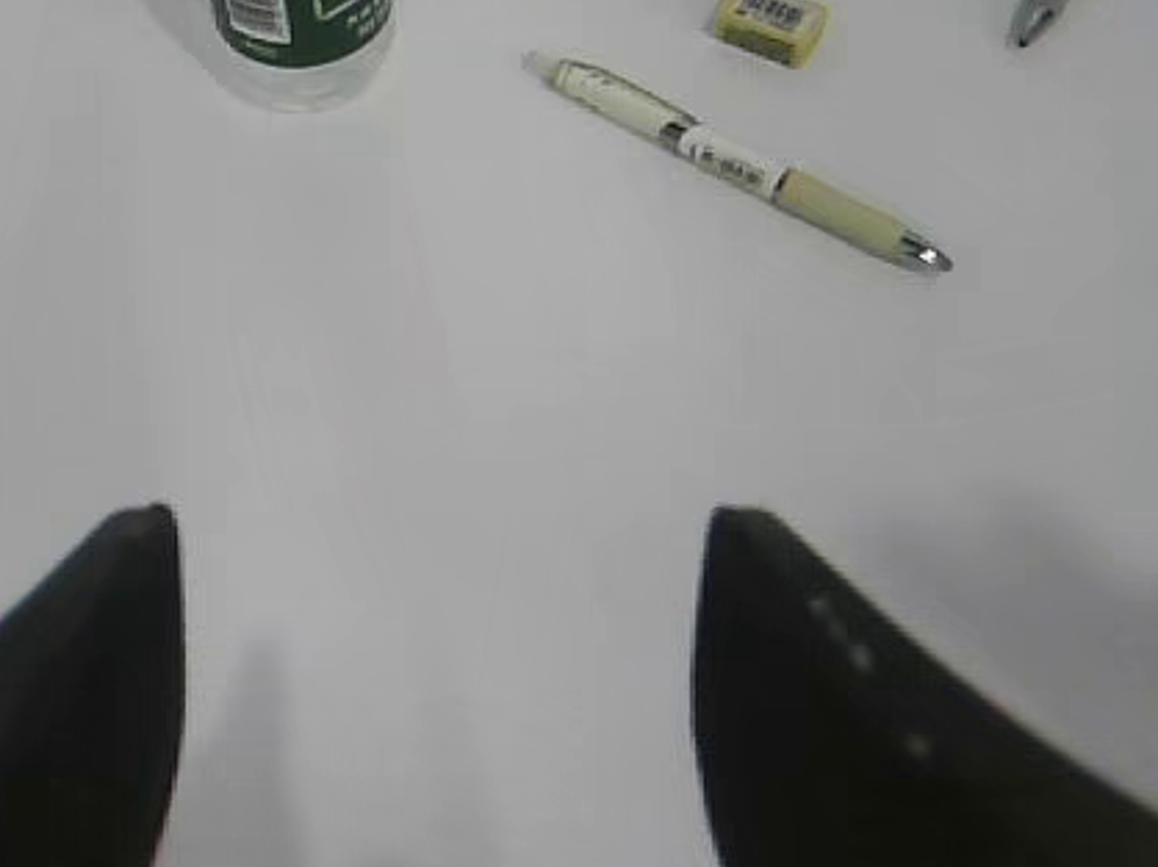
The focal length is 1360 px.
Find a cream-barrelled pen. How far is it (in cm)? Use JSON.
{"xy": [796, 192], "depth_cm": 42.0}
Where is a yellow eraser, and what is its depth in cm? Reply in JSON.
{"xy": [765, 20], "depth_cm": 45.6}
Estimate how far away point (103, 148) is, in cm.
44.9
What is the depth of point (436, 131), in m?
0.447
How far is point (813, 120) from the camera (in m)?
0.444
